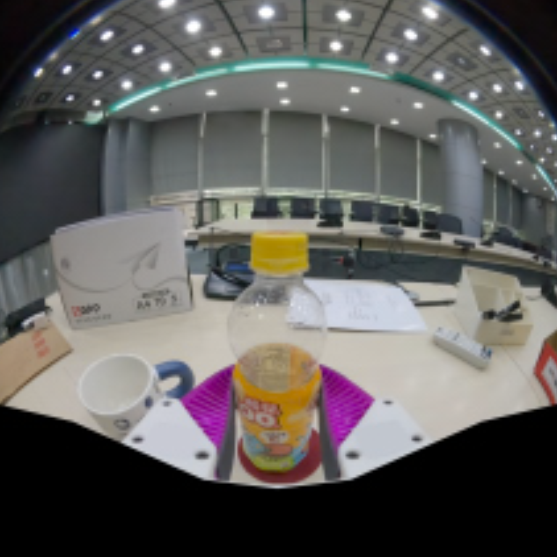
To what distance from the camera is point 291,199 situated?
14.991ft

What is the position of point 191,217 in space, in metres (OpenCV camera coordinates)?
(-1.948, -1.361, 4.794)

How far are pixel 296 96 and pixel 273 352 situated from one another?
4.72 metres

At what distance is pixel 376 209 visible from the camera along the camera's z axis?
4.97 metres

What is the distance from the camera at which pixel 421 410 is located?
0.21m

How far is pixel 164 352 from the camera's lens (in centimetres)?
34.2

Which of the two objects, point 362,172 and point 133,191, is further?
point 362,172

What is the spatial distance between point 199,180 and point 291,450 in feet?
17.28

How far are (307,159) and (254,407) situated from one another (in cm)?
532.4

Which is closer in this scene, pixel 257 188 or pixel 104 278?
pixel 104 278

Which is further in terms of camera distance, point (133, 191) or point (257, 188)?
point (257, 188)

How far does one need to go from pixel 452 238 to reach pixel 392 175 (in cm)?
400.2

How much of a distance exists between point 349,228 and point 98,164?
177.68 inches

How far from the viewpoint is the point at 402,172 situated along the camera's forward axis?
4874 millimetres

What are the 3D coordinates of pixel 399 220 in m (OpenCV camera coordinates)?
(2.993, -1.433, 5.006)

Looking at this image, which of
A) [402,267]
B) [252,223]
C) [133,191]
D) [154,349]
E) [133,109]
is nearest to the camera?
[154,349]

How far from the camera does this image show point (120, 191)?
3575 millimetres

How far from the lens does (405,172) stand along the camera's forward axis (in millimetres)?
4873

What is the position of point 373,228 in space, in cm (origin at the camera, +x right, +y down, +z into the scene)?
(85.2, -45.0, 191.7)

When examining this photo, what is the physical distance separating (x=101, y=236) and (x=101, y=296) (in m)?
0.13

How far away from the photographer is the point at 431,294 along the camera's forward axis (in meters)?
0.56

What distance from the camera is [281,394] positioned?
113mm

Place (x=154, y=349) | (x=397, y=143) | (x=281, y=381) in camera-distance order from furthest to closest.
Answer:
(x=397, y=143), (x=154, y=349), (x=281, y=381)
